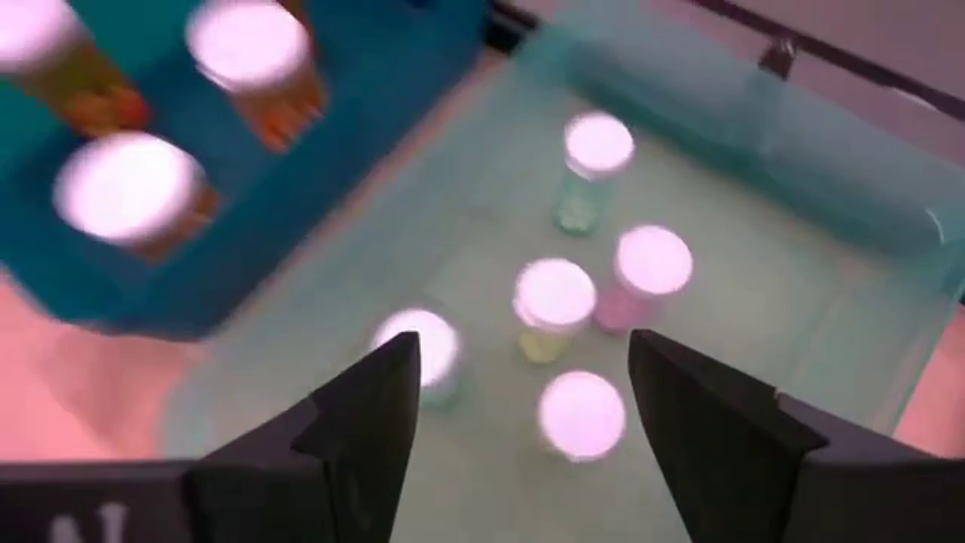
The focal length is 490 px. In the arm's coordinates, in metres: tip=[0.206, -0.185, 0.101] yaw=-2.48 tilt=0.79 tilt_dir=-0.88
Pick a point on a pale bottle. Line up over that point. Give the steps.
Pale bottle: at (584, 412)
Where the gripper would land: (515, 422)
Error right in the picture ≈ 0.022 m
Error up in the picture ≈ -0.003 m
Picture right, in the arm's axes = (cos(yaw), sin(yaw)) = (cos(-2.48), sin(-2.48)) = (-0.789, -0.614)
Picture up, in the arm's axes = (-sin(yaw), cos(yaw)) = (0.614, -0.789)
Move = error right * picture right + error up * picture up = 0.022 * (-0.789, -0.614) + (-0.003) * (0.614, -0.789) = (-0.019, -0.011) m
Target = tip + move = (0.206, -0.185) + (-0.019, -0.011) = (0.187, -0.196) m
Length of the move = sqrt((-0.019)^2 + (-0.011)^2) = 0.022 m
Lined up before moving (within 0.02 m)? 0.022 >= 0.02, so no
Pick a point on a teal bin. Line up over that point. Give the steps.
Teal bin: at (845, 257)
Where the gripper would land: (515, 422)
Error right in the picture ≈ 0.160 m
Error up in the picture ≈ 0.076 m
Picture right, in the arm's axes = (cos(yaw), sin(yaw)) = (cos(-2.48), sin(-2.48)) = (-0.789, -0.614)
Picture up, in the arm's axes = (-sin(yaw), cos(yaw)) = (0.614, -0.789)
Move = error right * picture right + error up * picture up = 0.160 * (-0.789, -0.614) + 0.076 * (0.614, -0.789) = (-0.080, -0.158) m
Target = tip + move = (0.206, -0.185) + (-0.080, -0.158) = (0.126, -0.343) m
Length of the move = sqrt((-0.080)^2 + (-0.158)^2) = 0.177 m
Lined up before moving (within 0.02 m)? 0.177 >= 0.02, so no
